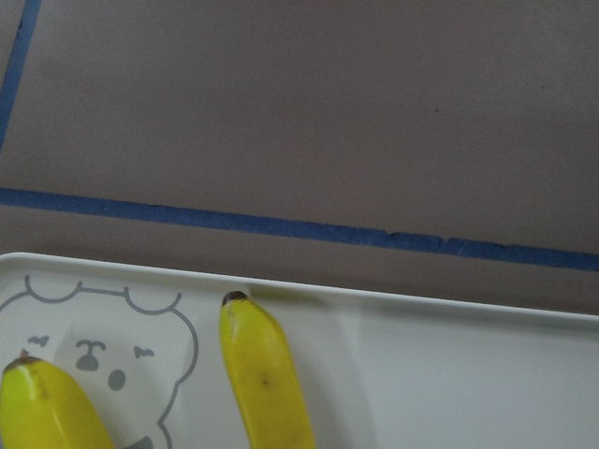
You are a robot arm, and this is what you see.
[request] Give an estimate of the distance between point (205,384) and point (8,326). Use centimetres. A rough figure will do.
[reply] about 11 centimeters
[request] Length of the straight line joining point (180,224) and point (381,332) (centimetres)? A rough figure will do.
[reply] about 13 centimeters
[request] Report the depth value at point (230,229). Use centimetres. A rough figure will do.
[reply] about 24 centimeters
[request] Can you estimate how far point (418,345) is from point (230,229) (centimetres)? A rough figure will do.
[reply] about 12 centimeters
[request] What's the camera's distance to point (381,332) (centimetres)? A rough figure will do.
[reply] about 23 centimeters
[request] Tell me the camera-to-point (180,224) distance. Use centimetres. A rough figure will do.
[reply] about 24 centimeters
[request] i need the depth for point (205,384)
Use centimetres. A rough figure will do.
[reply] about 23 centimeters
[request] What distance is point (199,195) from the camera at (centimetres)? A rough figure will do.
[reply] about 25 centimeters
